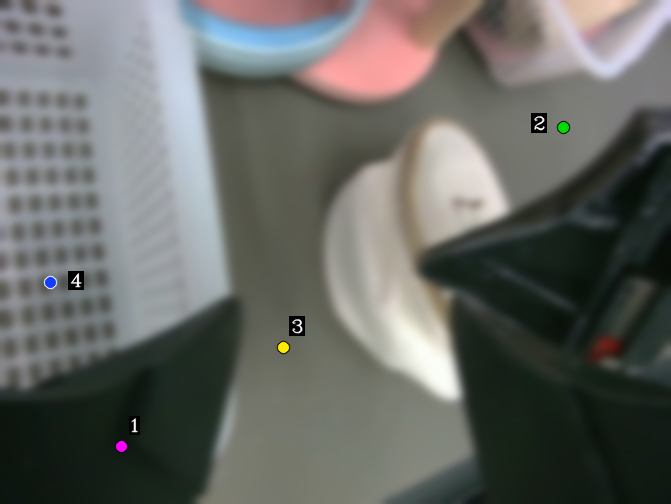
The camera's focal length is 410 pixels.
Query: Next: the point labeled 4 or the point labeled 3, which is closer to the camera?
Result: The point labeled 4
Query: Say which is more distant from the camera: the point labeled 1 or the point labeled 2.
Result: The point labeled 2
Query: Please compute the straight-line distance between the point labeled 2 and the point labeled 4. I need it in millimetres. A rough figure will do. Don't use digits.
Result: Five hundred seven millimetres
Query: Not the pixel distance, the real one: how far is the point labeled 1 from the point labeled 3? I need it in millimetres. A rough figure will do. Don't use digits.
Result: Two hundred twenty-four millimetres
